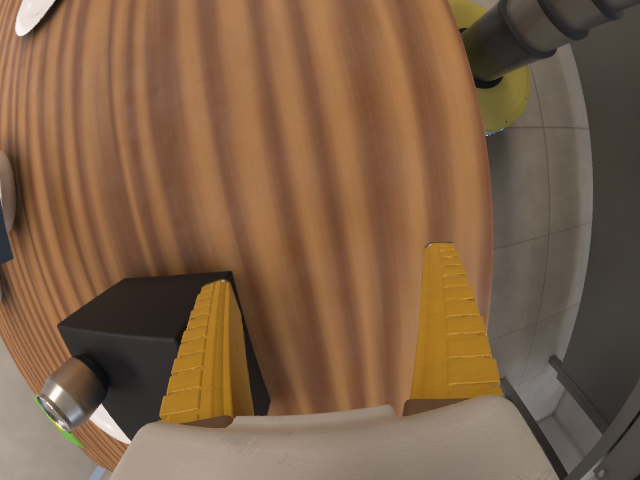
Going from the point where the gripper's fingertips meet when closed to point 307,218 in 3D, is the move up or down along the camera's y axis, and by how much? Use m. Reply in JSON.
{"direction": "up", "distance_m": 0.043}

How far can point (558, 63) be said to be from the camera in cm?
72.1

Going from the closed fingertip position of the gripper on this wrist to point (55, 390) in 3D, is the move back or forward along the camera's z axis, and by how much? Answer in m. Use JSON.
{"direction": "back", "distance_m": 0.076}

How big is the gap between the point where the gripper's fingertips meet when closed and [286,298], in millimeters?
69

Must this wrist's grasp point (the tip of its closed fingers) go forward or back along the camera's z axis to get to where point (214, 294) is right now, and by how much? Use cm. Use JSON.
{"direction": "back", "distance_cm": 2.4}

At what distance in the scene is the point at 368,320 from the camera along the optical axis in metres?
0.226

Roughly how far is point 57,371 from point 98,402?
0.118ft

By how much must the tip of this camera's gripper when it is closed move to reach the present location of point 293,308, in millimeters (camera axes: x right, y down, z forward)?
(-28, 32, 58)

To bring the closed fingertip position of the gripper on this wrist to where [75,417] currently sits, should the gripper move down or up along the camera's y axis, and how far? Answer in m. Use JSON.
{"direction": "down", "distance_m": 0.086}

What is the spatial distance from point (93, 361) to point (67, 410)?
4.5 cm

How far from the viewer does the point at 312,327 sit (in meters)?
0.229

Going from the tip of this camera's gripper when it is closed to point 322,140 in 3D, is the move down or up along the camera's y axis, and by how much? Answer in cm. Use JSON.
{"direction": "up", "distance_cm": 9.9}

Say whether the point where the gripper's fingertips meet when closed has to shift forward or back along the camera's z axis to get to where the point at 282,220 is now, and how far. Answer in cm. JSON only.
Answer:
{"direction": "forward", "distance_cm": 3.8}

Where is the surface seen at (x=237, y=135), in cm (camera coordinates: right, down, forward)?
(-6.2, -7.9, 18.7)

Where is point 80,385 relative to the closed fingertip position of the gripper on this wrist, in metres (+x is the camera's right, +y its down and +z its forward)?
(-0.161, 0.068, -0.059)

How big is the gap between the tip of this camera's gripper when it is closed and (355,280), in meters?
0.055

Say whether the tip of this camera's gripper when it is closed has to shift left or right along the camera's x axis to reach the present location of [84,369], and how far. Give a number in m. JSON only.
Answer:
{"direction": "left", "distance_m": 0.164}

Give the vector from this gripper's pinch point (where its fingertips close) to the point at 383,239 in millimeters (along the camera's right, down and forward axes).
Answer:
(44, -27, 39)

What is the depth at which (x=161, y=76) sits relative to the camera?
17.2 centimetres

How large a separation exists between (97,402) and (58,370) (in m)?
0.035
